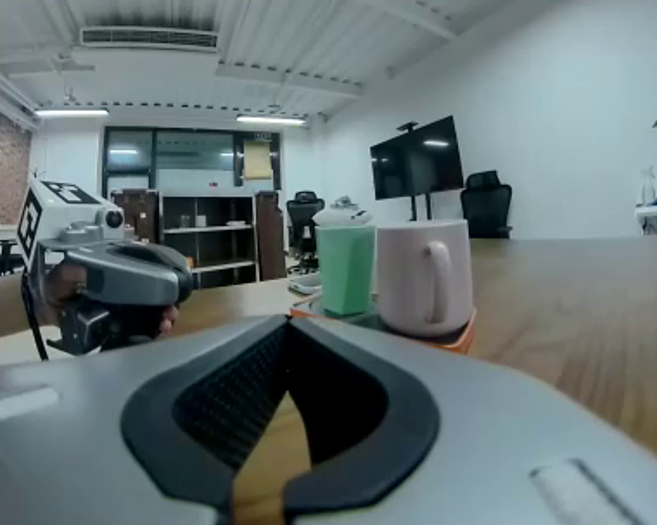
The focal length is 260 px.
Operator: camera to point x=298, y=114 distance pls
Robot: Roughly 4.569 meters from the viewpoint.
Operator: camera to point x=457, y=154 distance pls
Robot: Roughly 2.234 meters from the viewpoint.
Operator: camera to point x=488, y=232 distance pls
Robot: Roughly 2.273 meters from the viewpoint.
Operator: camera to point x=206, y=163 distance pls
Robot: Roughly 4.315 meters from the viewpoint.
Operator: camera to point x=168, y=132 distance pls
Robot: Roughly 3.868 meters from the viewpoint.
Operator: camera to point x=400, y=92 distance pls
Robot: Roughly 3.118 meters from the viewpoint.
